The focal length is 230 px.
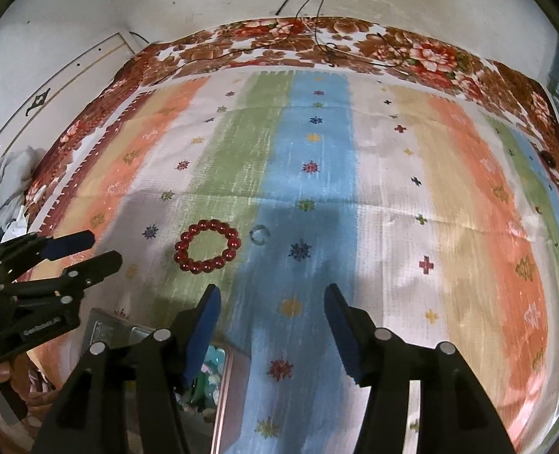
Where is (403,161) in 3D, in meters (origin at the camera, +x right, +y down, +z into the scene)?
(0.175, -0.094, 0.286)

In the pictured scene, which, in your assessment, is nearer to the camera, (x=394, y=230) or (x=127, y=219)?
(x=394, y=230)

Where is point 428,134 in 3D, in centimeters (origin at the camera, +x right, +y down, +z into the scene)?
(25.6, -16.2, 31.7)

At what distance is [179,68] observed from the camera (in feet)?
1.941

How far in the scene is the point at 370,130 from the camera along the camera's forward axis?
0.327 metres

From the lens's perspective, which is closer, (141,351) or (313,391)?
(141,351)

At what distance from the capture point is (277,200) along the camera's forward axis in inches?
10.66

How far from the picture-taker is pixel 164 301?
21.8cm

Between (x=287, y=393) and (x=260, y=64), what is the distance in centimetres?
68.0

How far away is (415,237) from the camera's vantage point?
0.754ft

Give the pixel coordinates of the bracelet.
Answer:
[206,247]

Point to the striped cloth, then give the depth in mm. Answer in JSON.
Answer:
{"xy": [386, 216], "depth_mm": 246}

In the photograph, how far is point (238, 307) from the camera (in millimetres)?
212

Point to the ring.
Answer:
(260, 234)

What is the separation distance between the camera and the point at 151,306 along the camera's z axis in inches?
8.47

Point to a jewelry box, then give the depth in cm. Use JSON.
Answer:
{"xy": [224, 385], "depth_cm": 11.9}

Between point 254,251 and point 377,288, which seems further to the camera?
point 254,251

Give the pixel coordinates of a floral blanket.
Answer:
(417,49)

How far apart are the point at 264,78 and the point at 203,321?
53.6cm

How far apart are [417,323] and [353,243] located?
0.354 ft

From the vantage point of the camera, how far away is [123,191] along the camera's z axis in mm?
311

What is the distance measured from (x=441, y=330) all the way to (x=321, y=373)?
12.7 cm
